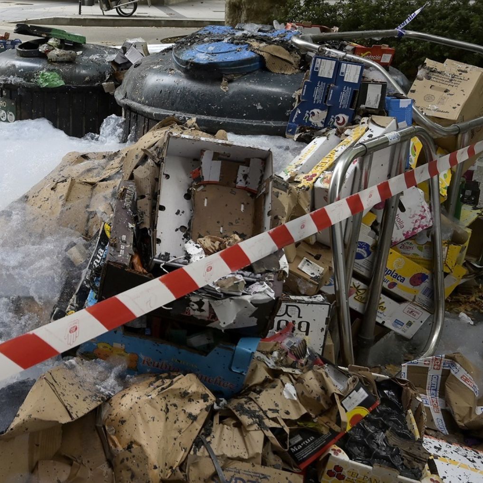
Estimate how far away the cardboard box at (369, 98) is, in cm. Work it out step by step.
Opposite edges: (371, 80), (371, 113)
True size ≈ 18.5 cm
Size in pixels = 113 - 80 = 33 px
Focal length ≈ 600 px
Depth = focal length × true size / size in pixels = 600 × 18.5 / 33 = 336.4 cm
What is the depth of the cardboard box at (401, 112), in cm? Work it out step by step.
Opposite edges: (400, 98), (400, 128)
True size ≈ 16.5 cm
Size in pixels = 128 - 98 = 30 px
Depth = focal length × true size / size in pixels = 600 × 16.5 / 30 = 330.0 cm
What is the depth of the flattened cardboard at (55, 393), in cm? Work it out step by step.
Opposite edges: (5, 434), (84, 382)
True size ≈ 31.0 cm
Size in pixels = √((84 - 5)² + (434 - 382)²) = 95 px
Depth = focal length × true size / size in pixels = 600 × 31.0 / 95 = 195.8 cm
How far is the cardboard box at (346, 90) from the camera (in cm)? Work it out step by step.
Opposite edges: (349, 62), (336, 128)
True size ≈ 37.3 cm
Size in pixels = √((349 - 336)² + (128 - 62)²) = 67 px
Depth = focal length × true size / size in pixels = 600 × 37.3 / 67 = 334.0 cm
